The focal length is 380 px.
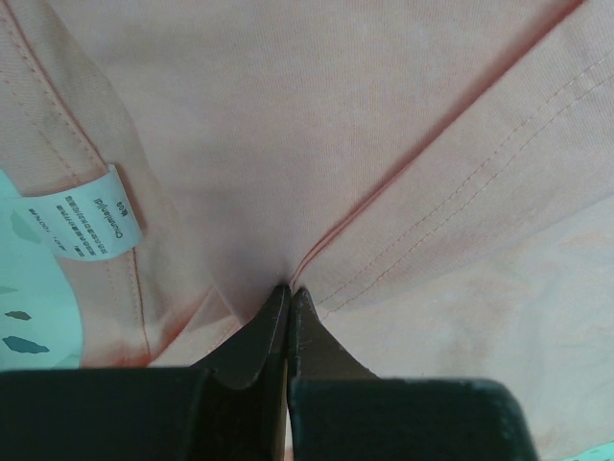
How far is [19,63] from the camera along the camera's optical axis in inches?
3.59

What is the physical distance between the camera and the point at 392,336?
6.79 inches

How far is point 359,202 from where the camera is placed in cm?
13.1

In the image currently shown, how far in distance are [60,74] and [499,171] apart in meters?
0.132

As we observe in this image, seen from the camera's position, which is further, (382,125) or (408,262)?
(408,262)

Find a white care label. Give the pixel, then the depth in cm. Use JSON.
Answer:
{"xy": [86, 213], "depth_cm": 11.1}

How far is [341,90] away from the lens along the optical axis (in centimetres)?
10.7

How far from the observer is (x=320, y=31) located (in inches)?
3.83

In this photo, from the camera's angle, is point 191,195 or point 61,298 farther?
point 61,298

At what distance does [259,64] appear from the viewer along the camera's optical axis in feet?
0.329

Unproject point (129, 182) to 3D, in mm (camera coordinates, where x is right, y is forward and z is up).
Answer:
(-57, 116, 16)

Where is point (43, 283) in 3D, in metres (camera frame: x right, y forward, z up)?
(-0.098, 0.135, -0.018)

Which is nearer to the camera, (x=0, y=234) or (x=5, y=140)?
(x=5, y=140)

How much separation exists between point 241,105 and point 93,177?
0.049 meters

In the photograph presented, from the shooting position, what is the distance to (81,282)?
0.135 metres

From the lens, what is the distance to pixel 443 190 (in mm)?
127

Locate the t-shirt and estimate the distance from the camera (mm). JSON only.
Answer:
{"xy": [384, 115], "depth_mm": 114}

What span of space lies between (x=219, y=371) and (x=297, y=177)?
0.221 ft
